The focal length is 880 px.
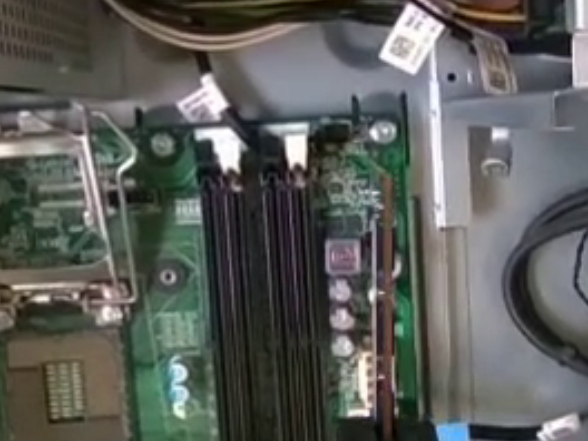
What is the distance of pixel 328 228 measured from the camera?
0.947 feet

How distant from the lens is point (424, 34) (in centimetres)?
25.7

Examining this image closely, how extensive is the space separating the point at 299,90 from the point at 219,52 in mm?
29

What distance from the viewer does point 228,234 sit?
0.938 feet

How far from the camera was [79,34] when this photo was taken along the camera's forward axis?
0.803ft

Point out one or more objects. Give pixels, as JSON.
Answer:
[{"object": "ram", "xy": [375, 297]}]

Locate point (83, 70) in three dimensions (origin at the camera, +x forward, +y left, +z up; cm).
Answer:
(24.8, 5.9, 4.2)

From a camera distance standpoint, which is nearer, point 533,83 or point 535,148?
point 533,83

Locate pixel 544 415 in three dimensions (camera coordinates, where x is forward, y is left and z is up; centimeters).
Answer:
(30.9, -8.9, -6.9)

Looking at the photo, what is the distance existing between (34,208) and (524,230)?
0.544ft

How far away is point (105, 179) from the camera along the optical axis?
278 mm

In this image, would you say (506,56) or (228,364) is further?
(228,364)

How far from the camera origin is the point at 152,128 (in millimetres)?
289

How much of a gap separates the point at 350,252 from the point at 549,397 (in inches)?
3.61

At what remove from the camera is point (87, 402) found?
0.977ft

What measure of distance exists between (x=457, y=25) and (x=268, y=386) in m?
0.130

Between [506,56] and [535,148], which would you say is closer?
[506,56]

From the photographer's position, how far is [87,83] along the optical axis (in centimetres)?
25.0
